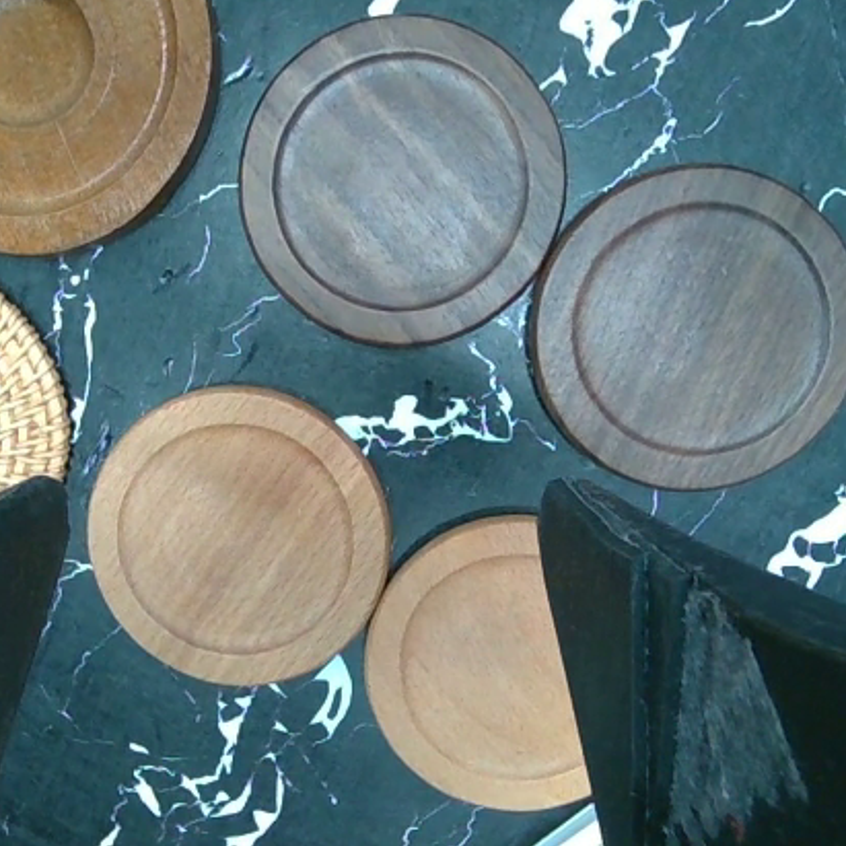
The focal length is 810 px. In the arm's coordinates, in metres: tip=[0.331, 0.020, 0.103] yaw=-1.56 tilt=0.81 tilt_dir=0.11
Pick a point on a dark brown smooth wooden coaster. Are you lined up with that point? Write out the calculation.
Dark brown smooth wooden coaster: at (400, 178)
Where the gripper would land if lowered straight down: (336, 437)
Error right in the picture ≈ 0.017 m
Error up in the picture ≈ 0.073 m
Picture right, in the arm's axes = (cos(yaw), sin(yaw)) = (cos(-1.56), sin(-1.56)) = (0.011, -1.000)
Picture up, in the arm's axes = (-sin(yaw), cos(yaw)) = (1.000, 0.011)
Move = error right × picture right + error up × picture up = 0.017 × (0.011, -1.000) + 0.073 × (1.000, 0.011) = (0.073, -0.016) m
Target = tip + move = (0.331, 0.020) + (0.073, -0.016) = (0.404, 0.004) m
Length of the move = √(0.073² + (-0.016)²) = 0.075 m
Lined up (within 0.02 m)? 0.075 ≥ 0.02, so no
